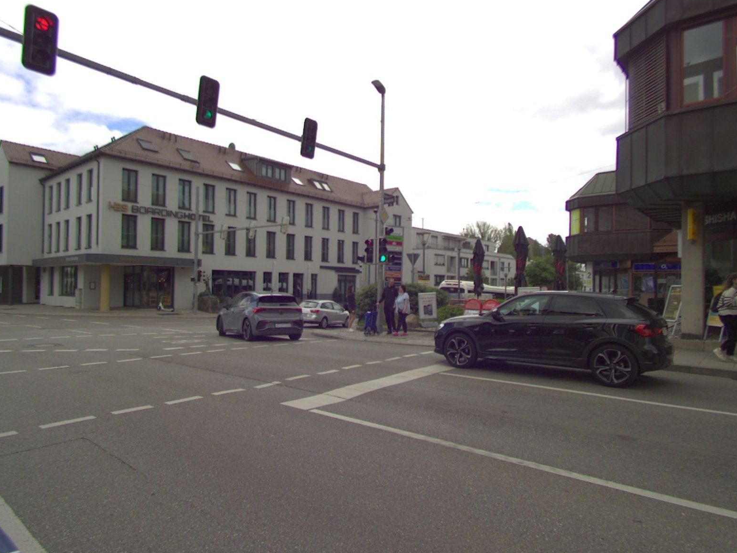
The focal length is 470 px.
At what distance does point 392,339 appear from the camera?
14.3 metres

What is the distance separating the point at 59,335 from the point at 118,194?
2044 centimetres

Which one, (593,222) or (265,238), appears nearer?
(593,222)

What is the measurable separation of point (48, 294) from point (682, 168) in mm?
44056

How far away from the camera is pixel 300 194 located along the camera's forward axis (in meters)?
45.0

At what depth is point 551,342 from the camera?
792 cm

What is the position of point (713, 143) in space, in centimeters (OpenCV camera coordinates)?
(687, -258, 978)

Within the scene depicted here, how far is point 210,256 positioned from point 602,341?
34651mm

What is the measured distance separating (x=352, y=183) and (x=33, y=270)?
114ft

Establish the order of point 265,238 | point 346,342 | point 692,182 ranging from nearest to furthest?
1. point 692,182
2. point 346,342
3. point 265,238

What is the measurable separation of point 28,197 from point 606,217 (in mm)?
46558

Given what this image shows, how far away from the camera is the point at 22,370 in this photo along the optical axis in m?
7.99

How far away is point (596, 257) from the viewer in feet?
105

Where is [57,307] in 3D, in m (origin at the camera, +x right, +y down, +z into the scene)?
(-23.34, 2.30, 34.50)

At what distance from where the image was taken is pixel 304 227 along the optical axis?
4579cm

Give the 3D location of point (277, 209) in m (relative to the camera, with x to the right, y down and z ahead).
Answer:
(-8.41, -6.03, 43.29)

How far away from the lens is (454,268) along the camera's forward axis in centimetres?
7198

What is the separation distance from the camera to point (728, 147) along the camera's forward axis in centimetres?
960

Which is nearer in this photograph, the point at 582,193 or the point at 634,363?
the point at 634,363

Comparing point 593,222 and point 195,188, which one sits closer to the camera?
point 593,222

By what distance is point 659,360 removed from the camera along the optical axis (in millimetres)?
7040

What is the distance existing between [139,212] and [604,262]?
3307 cm

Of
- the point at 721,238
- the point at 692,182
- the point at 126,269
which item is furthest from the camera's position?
the point at 126,269
